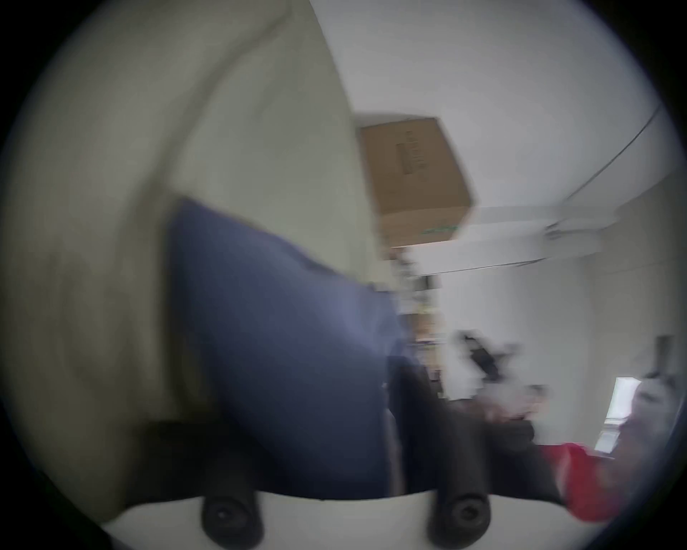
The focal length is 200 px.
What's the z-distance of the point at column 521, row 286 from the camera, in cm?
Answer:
258 cm
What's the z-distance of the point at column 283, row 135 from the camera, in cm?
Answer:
15 cm
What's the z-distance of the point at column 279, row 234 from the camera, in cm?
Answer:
13 cm
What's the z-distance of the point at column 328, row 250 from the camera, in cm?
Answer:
24 cm
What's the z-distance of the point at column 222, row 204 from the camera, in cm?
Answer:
8 cm
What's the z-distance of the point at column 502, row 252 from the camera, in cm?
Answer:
260 cm
